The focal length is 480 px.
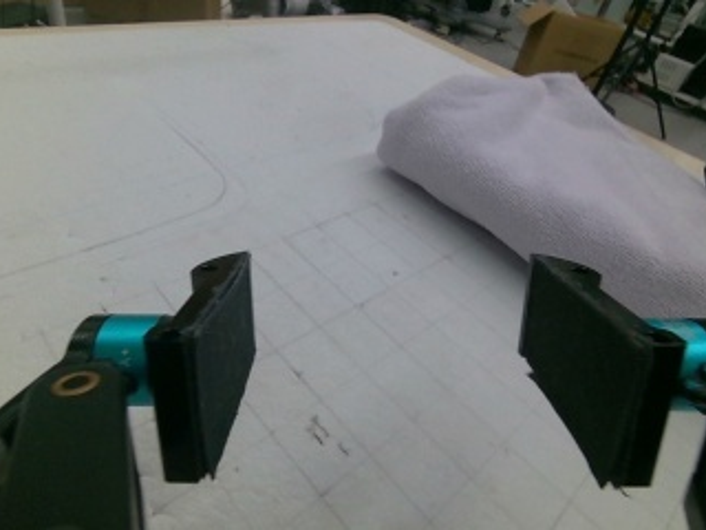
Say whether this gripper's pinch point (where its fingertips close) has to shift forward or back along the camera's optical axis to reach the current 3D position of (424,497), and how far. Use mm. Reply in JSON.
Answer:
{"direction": "forward", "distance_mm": 22}

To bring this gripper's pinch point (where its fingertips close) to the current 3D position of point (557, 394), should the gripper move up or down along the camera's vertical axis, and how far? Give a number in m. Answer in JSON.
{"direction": "down", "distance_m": 0.017}

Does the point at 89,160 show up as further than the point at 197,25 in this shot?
No

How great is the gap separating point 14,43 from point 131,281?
24.5cm

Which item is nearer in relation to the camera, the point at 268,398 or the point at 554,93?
the point at 268,398

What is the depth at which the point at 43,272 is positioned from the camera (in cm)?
16.7

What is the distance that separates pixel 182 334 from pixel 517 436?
12.7 centimetres

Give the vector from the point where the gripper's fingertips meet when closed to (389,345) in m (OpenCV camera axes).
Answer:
(0.005, 0.023, 0.063)

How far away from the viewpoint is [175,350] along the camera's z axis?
67 millimetres

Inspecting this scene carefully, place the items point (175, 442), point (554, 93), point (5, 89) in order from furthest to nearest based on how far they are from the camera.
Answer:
point (554, 93) → point (5, 89) → point (175, 442)

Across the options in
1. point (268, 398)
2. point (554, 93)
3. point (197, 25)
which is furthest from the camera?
point (197, 25)

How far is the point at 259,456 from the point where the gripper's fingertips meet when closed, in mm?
62

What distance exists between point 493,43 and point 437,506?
11.042 ft

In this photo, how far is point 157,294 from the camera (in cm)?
17.0

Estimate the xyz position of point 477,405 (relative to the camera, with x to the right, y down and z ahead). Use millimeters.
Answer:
(42, 48, 163)

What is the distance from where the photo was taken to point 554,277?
91 millimetres

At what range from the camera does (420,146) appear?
9.50 inches

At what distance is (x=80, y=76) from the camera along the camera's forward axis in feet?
0.940

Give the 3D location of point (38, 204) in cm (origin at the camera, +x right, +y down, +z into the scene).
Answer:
(-13.0, -2.5, 19.3)

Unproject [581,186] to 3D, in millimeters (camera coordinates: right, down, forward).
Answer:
(106, -36, 223)

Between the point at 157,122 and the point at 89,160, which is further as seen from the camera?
the point at 157,122

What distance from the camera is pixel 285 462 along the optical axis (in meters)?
0.134

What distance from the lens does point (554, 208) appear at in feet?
0.686

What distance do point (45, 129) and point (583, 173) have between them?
0.888 ft

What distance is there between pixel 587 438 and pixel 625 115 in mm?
2870

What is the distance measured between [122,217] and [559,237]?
0.609 ft

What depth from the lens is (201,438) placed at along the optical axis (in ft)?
0.229
